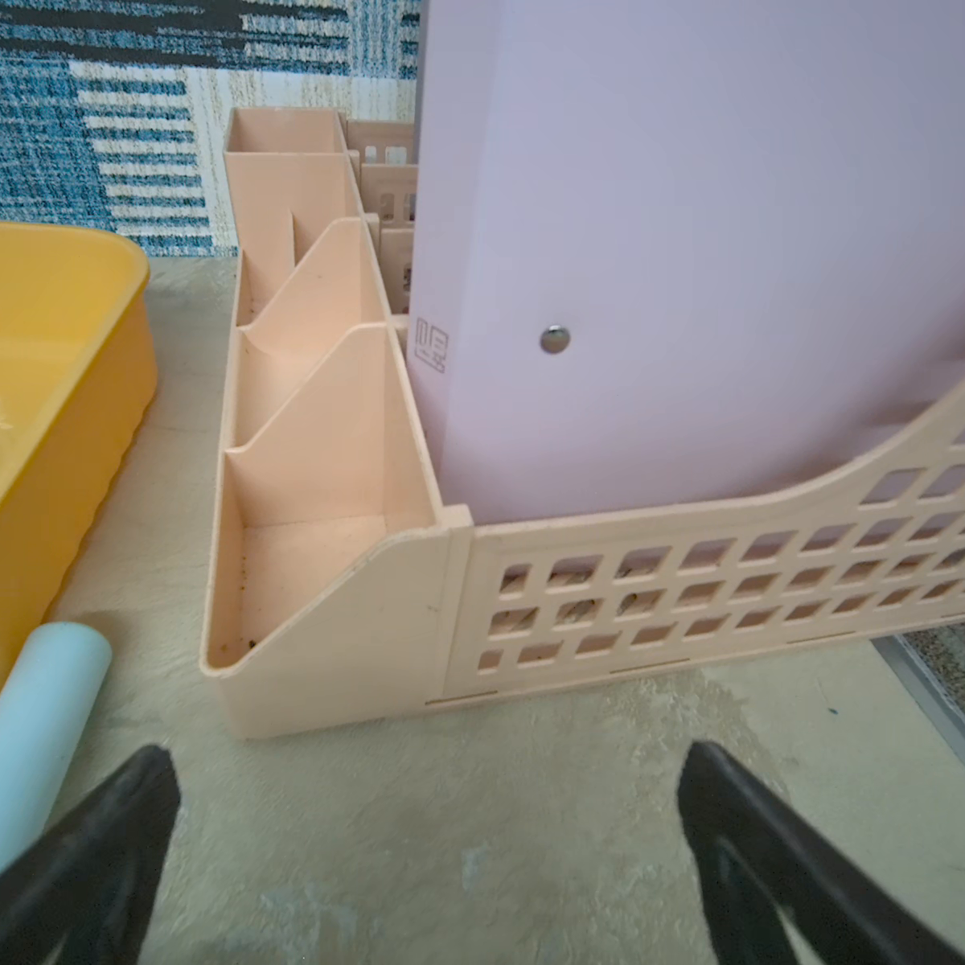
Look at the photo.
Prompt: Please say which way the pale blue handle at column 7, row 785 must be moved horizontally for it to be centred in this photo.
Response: right

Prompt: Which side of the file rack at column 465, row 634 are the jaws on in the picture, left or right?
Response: left

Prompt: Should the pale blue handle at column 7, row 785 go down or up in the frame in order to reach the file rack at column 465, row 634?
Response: up

